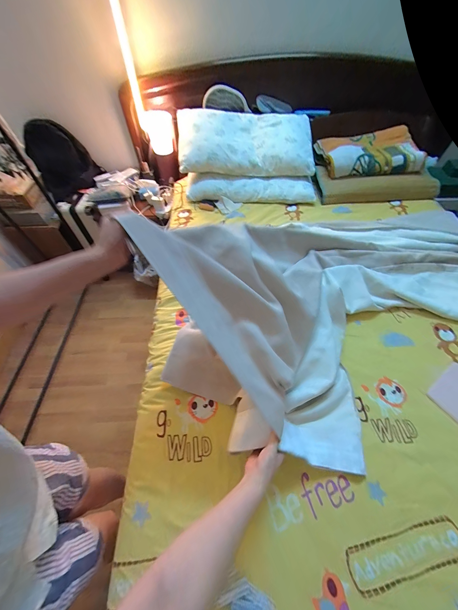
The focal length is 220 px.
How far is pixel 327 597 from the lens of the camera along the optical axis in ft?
1.494

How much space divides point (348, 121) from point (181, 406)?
1.815 metres

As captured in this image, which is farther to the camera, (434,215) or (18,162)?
(434,215)

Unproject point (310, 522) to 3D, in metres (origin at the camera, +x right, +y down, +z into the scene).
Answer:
(0.189, 0.502, 0.516)

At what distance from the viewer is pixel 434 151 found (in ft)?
4.843

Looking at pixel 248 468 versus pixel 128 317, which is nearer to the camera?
pixel 248 468

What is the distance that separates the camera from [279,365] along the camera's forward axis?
1.756ft

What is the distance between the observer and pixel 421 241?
0.982 m

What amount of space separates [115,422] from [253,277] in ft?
3.772

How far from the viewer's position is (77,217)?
1306 mm

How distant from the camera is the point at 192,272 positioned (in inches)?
18.53

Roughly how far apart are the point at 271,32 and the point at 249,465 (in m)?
1.789

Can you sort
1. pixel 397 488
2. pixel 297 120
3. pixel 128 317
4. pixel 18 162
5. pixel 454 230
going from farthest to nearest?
pixel 128 317 > pixel 297 120 > pixel 454 230 > pixel 18 162 > pixel 397 488

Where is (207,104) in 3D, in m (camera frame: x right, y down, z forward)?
(-0.116, -1.097, 1.222)

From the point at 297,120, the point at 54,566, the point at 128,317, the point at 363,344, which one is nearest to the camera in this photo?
the point at 54,566

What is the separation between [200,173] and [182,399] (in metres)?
1.073

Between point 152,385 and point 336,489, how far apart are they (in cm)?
55.7

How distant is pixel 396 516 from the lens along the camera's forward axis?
20.56 inches

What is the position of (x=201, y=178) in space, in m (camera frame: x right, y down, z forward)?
(-0.143, -0.658, 1.161)

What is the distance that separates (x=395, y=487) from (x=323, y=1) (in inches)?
75.01

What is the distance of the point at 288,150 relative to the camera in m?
1.137

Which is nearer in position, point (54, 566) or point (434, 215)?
point (54, 566)

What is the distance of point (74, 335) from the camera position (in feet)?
4.590
